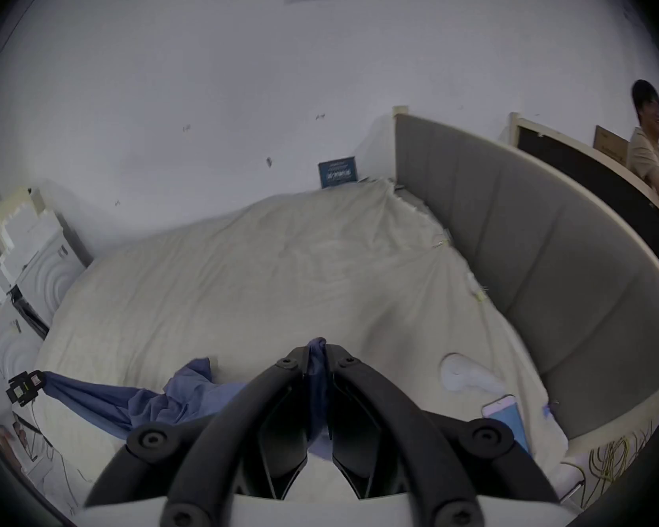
lens-to-spot at pixel (434, 269) distance (centimetres) = 50.2
the spot at pixel (240, 132) camera range (centimetres) = 83.1
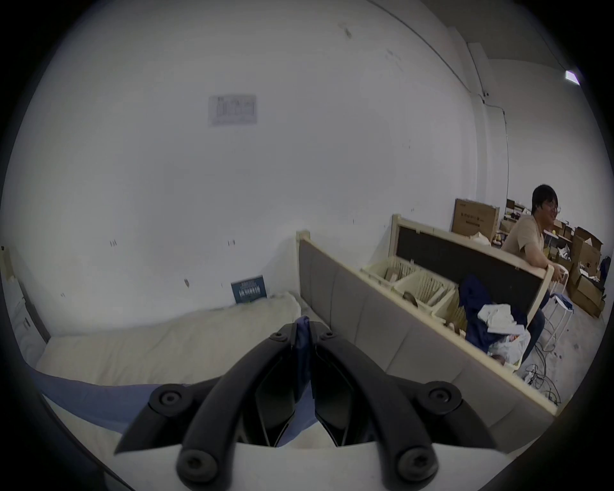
lens-to-spot at pixel (408, 262) distance (centimetres) = 128.5
the spot at pixel (291, 273) camera range (centimetres) = 104.6
